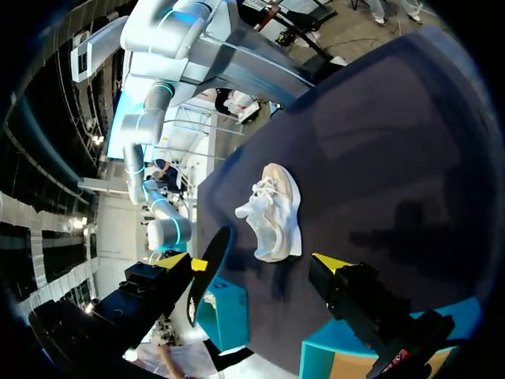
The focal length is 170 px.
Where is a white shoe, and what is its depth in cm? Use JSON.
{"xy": [271, 211], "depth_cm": 40.7}
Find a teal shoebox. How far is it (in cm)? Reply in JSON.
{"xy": [225, 325], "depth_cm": 50.6}
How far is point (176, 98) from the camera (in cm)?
66.2
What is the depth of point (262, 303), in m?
0.52
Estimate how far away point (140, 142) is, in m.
0.51
